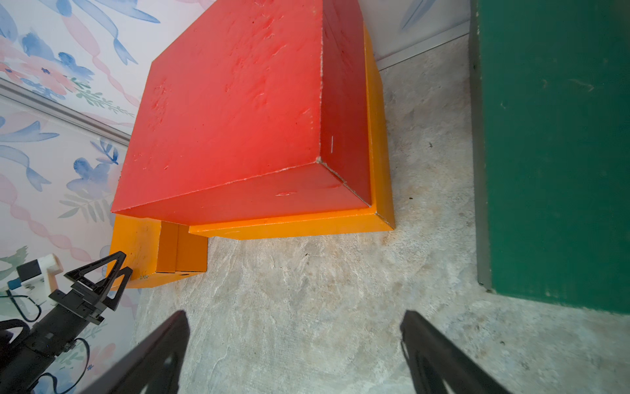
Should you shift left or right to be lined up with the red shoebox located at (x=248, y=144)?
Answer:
left
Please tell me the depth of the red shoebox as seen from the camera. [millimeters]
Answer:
175 mm
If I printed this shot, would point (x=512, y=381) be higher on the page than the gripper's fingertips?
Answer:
no
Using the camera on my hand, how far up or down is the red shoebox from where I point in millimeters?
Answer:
up: 45 mm
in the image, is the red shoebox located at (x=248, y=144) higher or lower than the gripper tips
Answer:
higher
